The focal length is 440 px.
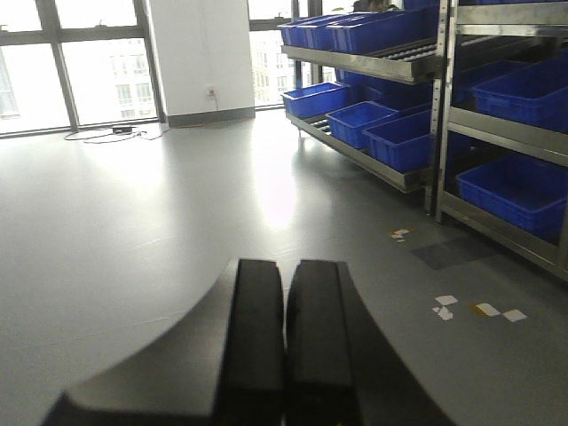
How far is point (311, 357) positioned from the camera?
81 mm

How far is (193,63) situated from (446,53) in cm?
287.5

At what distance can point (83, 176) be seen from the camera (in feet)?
10.247

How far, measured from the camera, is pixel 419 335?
1406 mm

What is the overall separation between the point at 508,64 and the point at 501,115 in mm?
561

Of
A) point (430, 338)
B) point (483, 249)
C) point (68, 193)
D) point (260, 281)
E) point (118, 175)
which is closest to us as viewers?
point (260, 281)

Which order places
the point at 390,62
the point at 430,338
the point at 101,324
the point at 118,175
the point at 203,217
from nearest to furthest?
the point at 430,338, the point at 101,324, the point at 390,62, the point at 203,217, the point at 118,175

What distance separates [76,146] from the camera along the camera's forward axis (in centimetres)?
389.8

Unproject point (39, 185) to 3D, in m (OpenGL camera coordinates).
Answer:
(-1.620, 0.044, -3.002)

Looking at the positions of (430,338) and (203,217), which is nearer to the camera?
(430,338)

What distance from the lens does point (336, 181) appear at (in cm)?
268.7

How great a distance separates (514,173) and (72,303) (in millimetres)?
1903

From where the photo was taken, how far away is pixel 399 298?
5.193 feet

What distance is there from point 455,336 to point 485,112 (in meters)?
0.853

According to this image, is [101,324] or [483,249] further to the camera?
[483,249]

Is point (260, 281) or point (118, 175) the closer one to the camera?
point (260, 281)

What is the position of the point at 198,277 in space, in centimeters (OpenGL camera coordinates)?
(-32.5, -34.9, -180.2)

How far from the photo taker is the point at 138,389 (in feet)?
0.217

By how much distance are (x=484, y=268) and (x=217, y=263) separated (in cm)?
107.3

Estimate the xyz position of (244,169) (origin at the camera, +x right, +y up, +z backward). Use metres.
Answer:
(-0.227, 0.155, -3.008)

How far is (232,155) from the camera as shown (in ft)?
10.956

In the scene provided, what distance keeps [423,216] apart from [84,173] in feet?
7.739

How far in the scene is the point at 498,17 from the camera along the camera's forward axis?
5.135 ft
